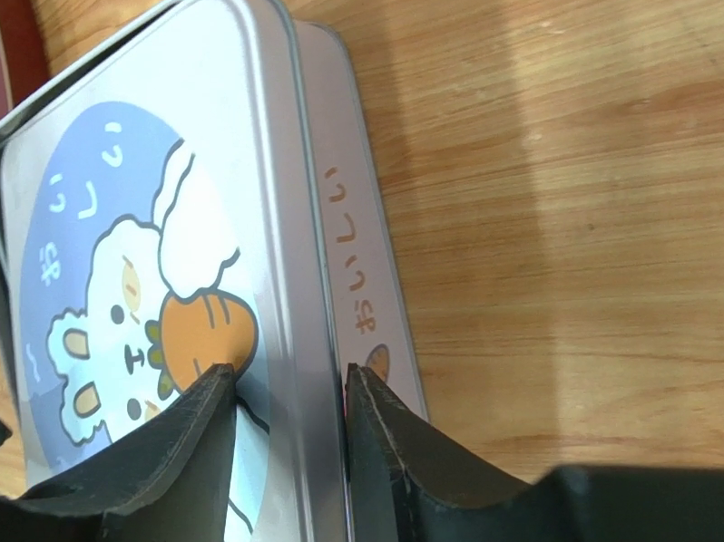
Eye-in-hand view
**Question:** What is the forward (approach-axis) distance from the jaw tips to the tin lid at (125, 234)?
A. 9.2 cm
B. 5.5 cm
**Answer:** B.

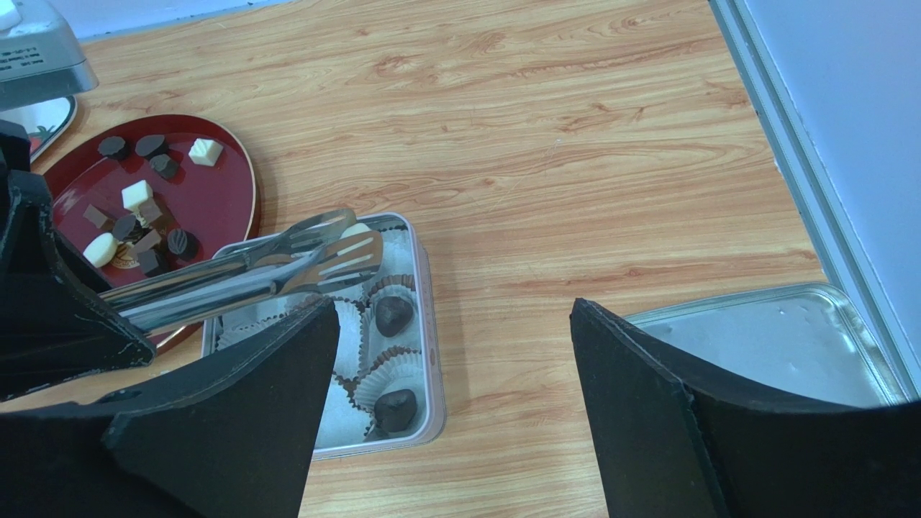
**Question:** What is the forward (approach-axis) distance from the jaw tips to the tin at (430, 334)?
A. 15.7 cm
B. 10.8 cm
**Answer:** B.

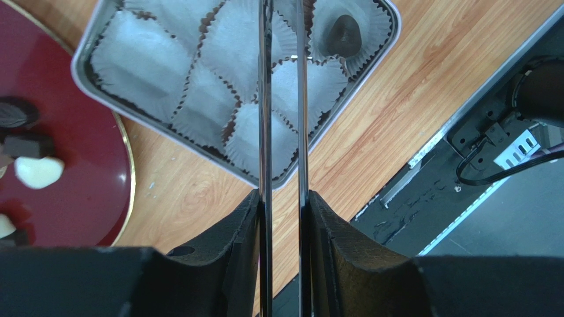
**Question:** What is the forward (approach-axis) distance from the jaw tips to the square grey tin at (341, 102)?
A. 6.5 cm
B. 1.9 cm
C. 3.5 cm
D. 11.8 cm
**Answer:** D.

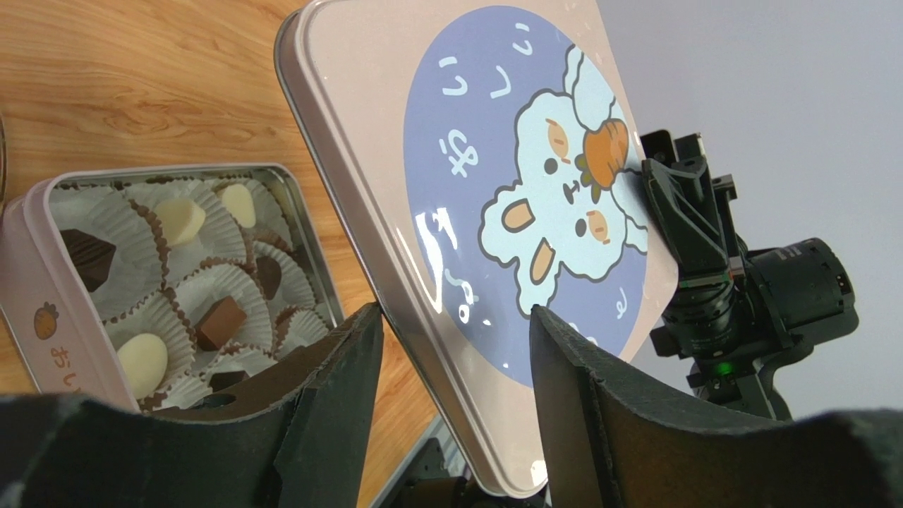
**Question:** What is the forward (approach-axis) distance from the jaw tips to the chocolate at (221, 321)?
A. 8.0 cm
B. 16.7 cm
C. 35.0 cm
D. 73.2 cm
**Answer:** A.

